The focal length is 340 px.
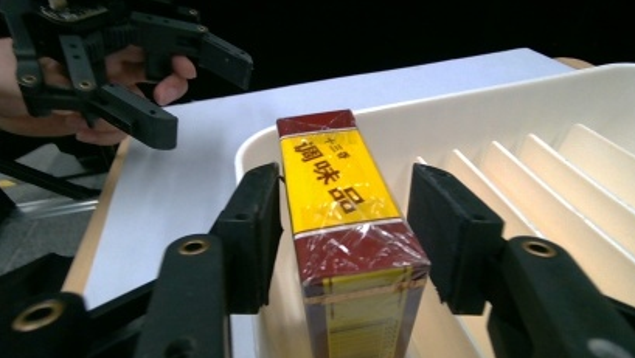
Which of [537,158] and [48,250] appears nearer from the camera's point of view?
[537,158]

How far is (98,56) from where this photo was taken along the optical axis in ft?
0.655

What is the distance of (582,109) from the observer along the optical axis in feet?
0.613

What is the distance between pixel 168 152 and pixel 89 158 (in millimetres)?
1444

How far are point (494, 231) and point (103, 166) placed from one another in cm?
164.0

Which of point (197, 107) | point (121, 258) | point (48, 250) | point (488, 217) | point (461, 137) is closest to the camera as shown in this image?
point (488, 217)

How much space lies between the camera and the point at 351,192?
0.085 meters

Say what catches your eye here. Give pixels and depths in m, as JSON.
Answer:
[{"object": "yellow box", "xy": [348, 227], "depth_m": 0.077}]

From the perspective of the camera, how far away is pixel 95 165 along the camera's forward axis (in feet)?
4.657

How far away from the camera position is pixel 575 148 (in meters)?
0.191

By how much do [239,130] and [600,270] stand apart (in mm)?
283

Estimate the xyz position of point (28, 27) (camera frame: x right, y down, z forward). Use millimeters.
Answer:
(-152, -80, 173)

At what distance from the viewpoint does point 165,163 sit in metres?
0.295

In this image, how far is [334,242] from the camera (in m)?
0.074

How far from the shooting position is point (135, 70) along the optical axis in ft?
0.832

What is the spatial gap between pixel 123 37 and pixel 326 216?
20.9cm

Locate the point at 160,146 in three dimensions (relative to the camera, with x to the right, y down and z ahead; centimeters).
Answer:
(-8.1, -1.7, 17.2)

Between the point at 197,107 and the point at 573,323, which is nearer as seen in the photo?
the point at 573,323
